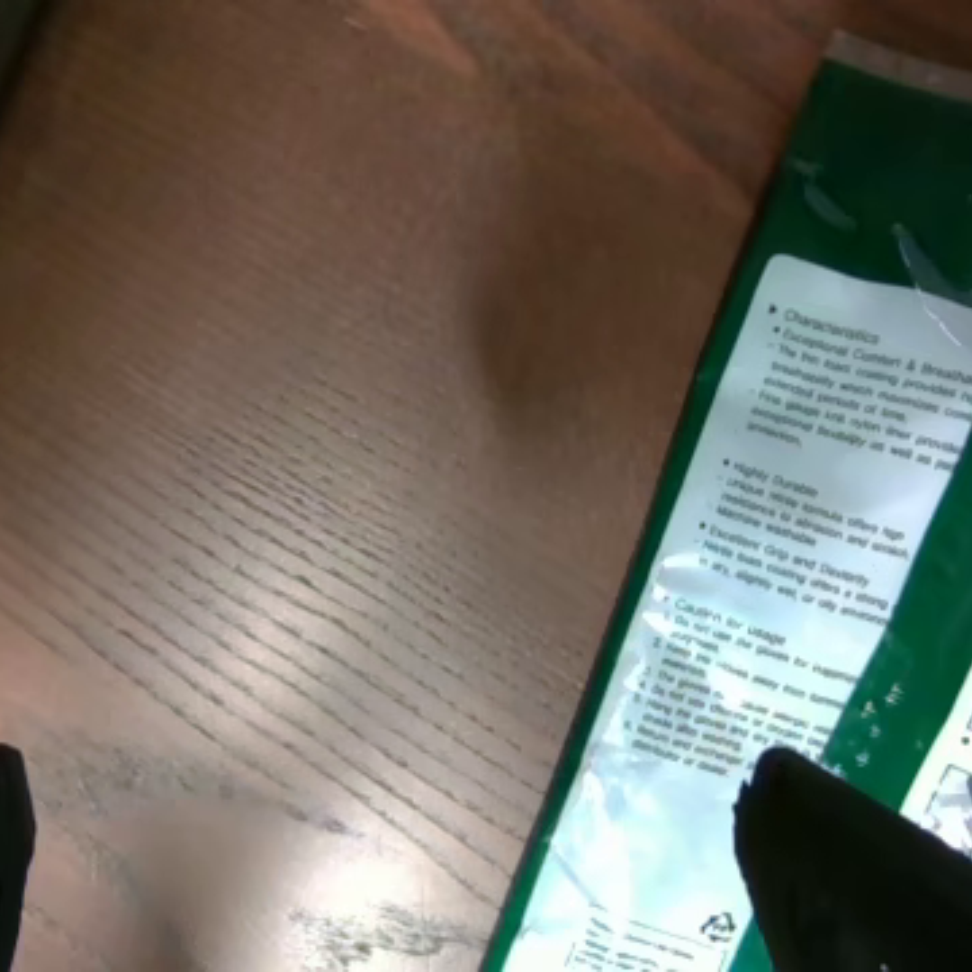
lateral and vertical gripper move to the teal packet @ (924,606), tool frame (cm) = right 11.9, then down 3.3
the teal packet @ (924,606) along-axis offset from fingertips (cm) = 8.7
